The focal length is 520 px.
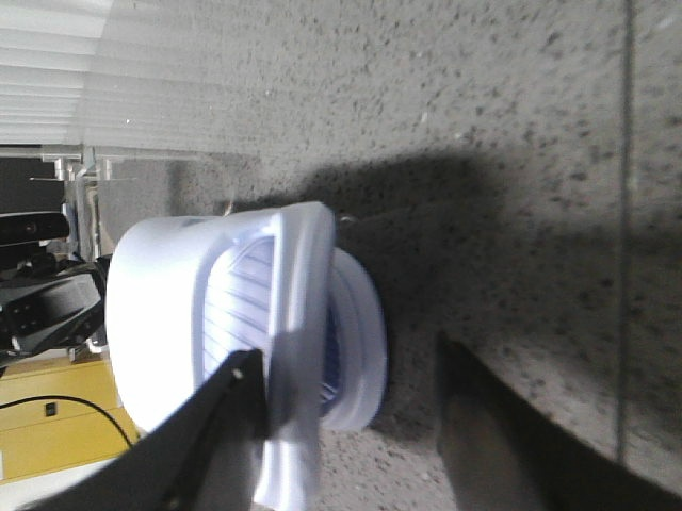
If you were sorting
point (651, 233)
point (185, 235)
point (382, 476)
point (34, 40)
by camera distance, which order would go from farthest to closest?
point (34, 40) > point (382, 476) > point (185, 235) > point (651, 233)

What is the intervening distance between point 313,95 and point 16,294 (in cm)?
25.1

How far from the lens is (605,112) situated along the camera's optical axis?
0.12m

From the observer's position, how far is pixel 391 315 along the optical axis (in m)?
0.20

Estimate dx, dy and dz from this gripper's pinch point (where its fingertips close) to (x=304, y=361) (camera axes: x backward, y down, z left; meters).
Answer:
(0.002, -0.006, 0.010)

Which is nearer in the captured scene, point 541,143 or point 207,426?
point 207,426

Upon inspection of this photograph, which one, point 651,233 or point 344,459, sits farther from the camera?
point 344,459

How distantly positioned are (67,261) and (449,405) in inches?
15.77

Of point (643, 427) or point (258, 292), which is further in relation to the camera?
point (258, 292)

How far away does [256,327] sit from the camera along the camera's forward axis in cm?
14.2

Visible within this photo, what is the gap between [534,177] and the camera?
0.14 m

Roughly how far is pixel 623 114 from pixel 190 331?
0.392 ft

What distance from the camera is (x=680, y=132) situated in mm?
108

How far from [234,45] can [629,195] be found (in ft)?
0.90

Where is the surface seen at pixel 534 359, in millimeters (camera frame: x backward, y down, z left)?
(-142, 31, -53)

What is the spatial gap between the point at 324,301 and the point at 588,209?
0.07m

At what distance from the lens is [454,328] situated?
168 mm

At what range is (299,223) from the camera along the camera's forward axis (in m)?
0.13

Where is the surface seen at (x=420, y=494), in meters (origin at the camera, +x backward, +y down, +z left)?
(-0.187, 0.089, -0.029)

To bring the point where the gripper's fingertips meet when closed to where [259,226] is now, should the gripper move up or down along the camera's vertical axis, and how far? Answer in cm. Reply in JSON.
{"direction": "up", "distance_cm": 3.7}

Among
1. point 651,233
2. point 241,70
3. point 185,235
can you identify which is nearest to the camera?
point 651,233

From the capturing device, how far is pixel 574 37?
0.13 m

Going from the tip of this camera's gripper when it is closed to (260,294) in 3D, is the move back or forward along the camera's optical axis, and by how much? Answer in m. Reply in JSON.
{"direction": "forward", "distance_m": 0.027}

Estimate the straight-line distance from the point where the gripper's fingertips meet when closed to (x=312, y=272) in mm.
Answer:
27

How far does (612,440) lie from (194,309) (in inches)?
4.33

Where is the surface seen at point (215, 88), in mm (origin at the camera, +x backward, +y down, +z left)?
(-367, -108, 85)

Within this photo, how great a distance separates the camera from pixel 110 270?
0.21 meters
